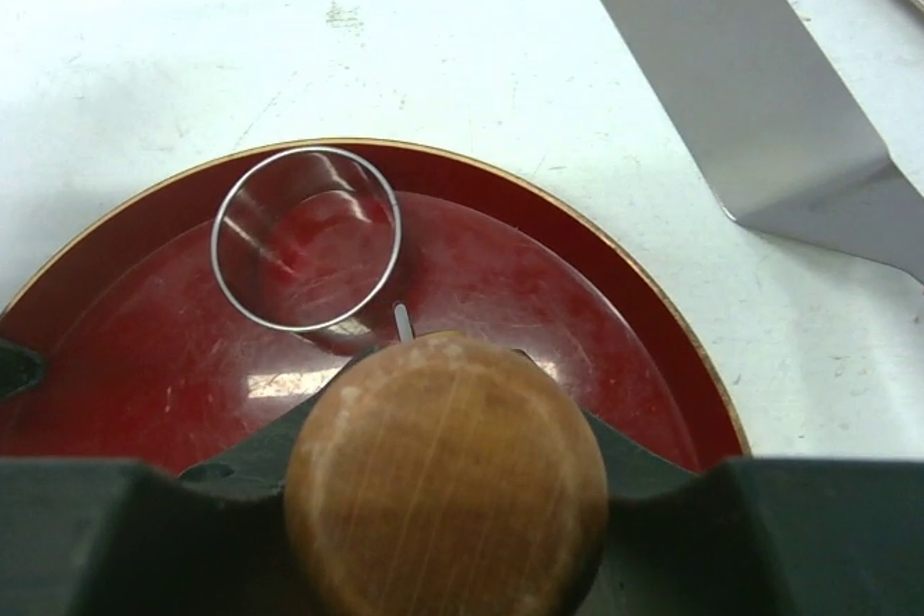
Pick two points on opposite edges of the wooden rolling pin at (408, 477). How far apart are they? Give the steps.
True span ≈ 3.6 cm
Edges: (288, 477), (605, 477)
Span in pixels = 605 - 288 = 317 px
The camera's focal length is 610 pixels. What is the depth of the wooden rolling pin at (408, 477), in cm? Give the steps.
Distance = focal length * true span / span in pixels = 610 * 3.6 / 317 = 6.9 cm
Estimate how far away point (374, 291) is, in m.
0.232
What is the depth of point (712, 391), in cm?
20.2
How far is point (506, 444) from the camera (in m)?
0.068
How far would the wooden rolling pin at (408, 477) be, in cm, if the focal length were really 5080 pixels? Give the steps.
Distance = focal length * true span / span in pixels = 5080 * 3.6 / 317 = 57.7 cm
